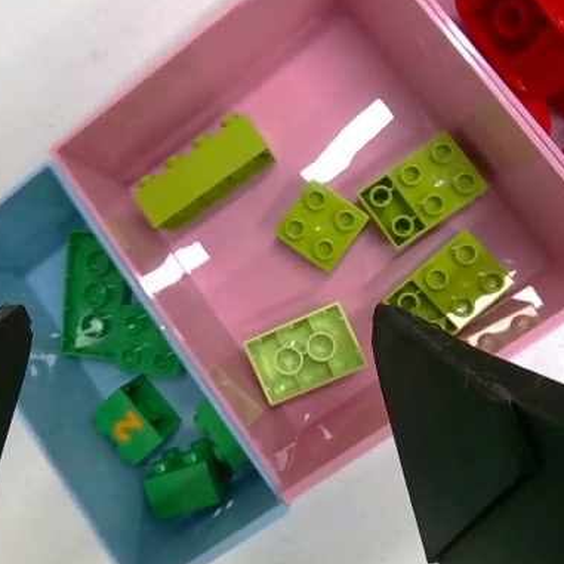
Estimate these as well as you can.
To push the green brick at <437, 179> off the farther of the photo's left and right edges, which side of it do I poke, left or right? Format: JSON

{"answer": "right"}

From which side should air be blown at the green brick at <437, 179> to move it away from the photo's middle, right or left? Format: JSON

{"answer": "left"}

